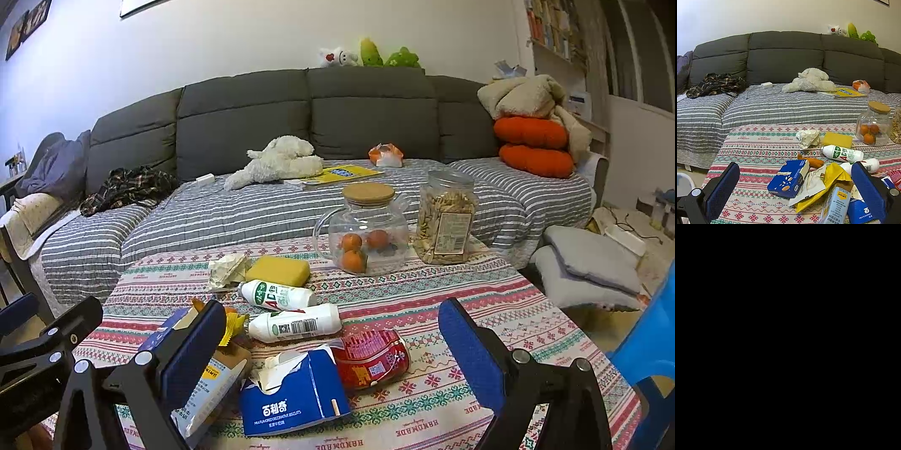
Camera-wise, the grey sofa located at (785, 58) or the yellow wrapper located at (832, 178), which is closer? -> The yellow wrapper is in front.
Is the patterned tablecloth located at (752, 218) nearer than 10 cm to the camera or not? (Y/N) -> N.
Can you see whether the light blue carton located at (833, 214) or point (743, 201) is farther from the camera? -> That would be point (743, 201).
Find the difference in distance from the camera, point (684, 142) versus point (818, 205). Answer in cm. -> Approximately 32.1 cm.
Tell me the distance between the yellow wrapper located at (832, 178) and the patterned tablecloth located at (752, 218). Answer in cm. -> I get 16.9 cm.
